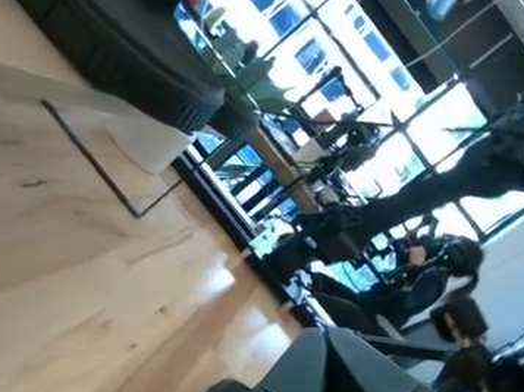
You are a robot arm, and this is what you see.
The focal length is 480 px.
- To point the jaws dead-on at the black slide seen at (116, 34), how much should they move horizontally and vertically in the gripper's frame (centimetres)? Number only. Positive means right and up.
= -8, 8
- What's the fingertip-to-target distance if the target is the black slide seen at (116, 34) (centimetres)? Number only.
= 17
